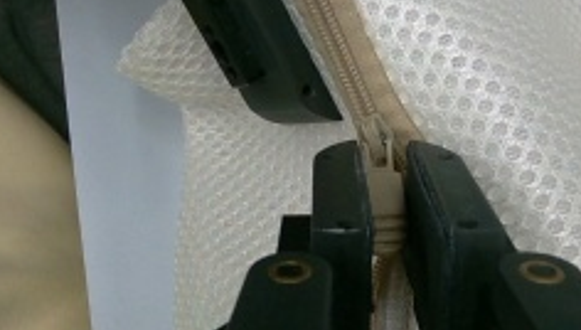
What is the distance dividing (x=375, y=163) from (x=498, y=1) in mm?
61

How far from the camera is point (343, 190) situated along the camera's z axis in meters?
0.085

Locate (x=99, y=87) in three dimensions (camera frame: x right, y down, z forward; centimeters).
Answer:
(-6.7, -2.8, 19.5)

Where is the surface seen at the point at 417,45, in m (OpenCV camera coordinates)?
(0.028, -0.026, 0.113)

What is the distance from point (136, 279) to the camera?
0.181m

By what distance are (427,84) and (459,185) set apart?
2.8 cm

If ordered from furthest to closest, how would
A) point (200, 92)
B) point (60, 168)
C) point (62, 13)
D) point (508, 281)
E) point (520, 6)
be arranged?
1. point (60, 168)
2. point (62, 13)
3. point (200, 92)
4. point (520, 6)
5. point (508, 281)

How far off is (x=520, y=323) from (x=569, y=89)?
0.297ft

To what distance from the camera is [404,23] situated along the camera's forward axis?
0.116 m

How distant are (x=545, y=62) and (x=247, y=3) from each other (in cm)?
7.7

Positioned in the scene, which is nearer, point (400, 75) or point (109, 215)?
point (400, 75)

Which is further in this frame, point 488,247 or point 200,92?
point 200,92

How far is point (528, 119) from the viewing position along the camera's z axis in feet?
0.384

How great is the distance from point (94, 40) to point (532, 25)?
148mm

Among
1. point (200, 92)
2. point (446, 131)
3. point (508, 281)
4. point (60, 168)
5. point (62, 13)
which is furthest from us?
point (60, 168)

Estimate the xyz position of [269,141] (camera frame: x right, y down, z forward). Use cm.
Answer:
(-0.6, -0.7, 16.3)

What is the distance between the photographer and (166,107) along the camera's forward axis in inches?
7.46

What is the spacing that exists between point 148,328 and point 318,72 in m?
0.105

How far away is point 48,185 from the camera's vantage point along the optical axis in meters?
0.233

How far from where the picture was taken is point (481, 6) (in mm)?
123

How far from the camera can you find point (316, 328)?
0.193ft

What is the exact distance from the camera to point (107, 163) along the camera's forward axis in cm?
19.0

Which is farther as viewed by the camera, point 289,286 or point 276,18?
point 276,18
